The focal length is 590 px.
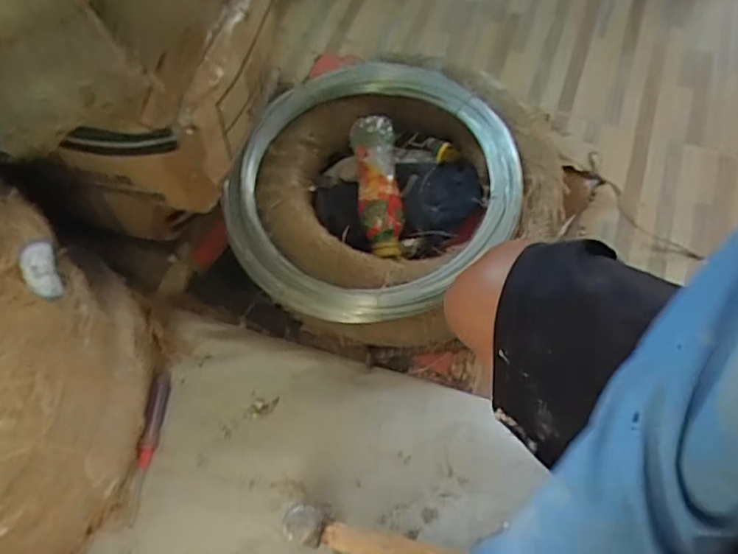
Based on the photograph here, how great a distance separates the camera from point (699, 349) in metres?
0.271

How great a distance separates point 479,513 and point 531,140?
48.2cm

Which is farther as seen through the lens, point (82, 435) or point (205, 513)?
point (205, 513)

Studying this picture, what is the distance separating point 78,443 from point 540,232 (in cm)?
56.9

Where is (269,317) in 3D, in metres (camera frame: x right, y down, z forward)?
(-0.131, 0.054, 0.774)

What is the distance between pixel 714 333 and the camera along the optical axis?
0.865 ft

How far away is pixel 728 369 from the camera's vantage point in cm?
25.6

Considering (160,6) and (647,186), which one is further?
(647,186)

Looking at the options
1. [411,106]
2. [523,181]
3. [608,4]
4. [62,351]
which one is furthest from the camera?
[608,4]

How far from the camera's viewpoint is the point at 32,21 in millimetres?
443

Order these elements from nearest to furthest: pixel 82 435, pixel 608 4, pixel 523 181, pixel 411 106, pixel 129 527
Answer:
1. pixel 82 435
2. pixel 129 527
3. pixel 523 181
4. pixel 411 106
5. pixel 608 4

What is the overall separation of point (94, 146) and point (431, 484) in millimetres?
503

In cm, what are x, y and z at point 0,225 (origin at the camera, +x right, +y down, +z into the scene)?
(-32.3, -4.6, 51.4)

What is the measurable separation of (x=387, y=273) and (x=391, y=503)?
0.260 metres

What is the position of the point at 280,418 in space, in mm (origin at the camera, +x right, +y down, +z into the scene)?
(-104, 166, 689)

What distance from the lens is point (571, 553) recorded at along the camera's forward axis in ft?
1.178

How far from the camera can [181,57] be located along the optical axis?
58.4cm

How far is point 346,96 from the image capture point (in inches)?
31.83

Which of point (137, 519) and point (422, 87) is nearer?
point (137, 519)

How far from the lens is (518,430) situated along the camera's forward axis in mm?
487

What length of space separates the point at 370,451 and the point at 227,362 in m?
0.205

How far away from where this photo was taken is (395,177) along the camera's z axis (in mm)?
793

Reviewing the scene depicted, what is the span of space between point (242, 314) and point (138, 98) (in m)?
0.311
